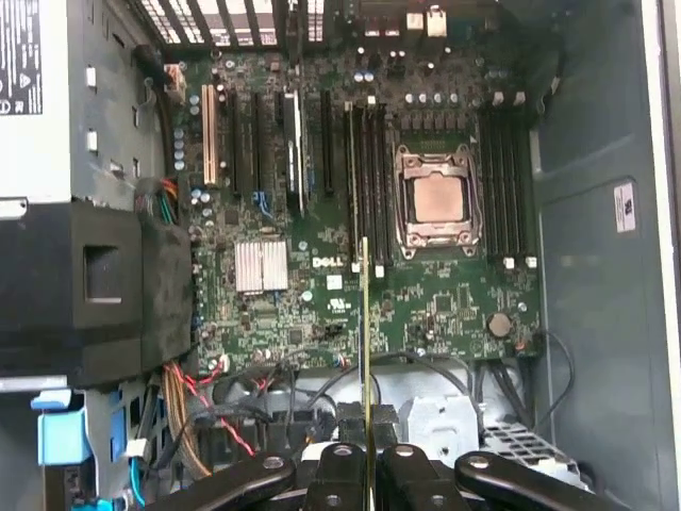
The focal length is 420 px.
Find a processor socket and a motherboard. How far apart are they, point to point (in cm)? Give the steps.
Processor socket: pixel (436, 204), depth ~ 37.3 cm
Motherboard: pixel (388, 146), depth ~ 38.0 cm
Difference in the image plane ~ 6.8 cm
Depth difference = 38.0 - 37.3 = 0.7 cm
Total distance = sqrt(difference in the image plane**2 + depth difference**2) = sqrt(6.8**2 + 0.7**2) = 6.8 cm
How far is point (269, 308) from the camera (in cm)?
36.8
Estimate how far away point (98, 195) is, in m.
0.249
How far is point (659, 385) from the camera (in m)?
0.254
